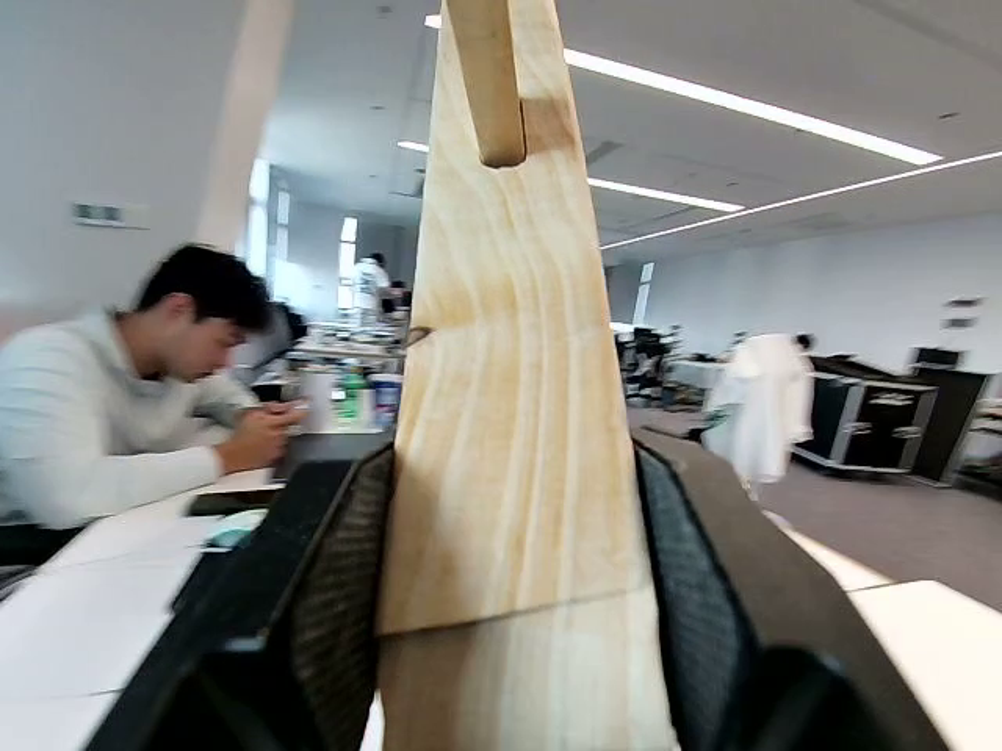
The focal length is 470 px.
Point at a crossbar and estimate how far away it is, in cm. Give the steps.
Position in the image: (484, 79)
Opposite edges: (463, 85), (516, 78)
Apparent size = √((516 − 463)² + (85 − 78)²) = 53 px
Actual size ≈ 1.1 cm
Distance = focal length × actual size ÷ apparent size = 470 × 1.1 ÷ 53 = 9.8 cm
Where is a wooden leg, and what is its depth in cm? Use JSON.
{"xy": [511, 376], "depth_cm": 8.8}
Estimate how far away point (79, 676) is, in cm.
42.5
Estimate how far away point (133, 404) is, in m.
0.95
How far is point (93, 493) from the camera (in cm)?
70.7
